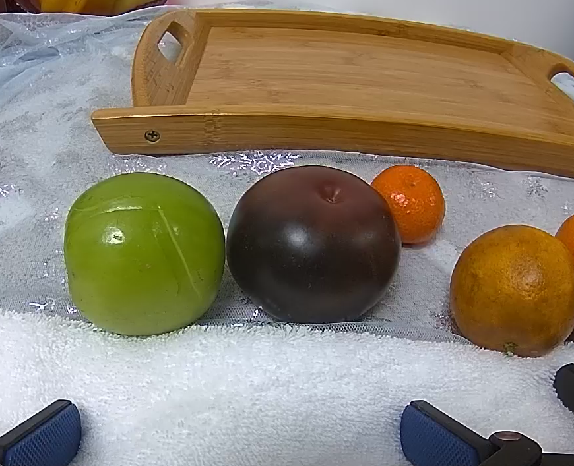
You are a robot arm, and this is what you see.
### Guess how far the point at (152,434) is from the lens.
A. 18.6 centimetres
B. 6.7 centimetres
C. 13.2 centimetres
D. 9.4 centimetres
C

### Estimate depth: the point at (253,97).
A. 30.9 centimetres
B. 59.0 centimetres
A

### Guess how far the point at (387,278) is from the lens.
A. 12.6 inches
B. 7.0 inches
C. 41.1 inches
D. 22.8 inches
B

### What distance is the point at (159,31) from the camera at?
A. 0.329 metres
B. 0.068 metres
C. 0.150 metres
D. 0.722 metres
A

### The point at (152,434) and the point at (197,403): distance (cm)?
1.7 centimetres.

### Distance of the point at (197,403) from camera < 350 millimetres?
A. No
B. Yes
B

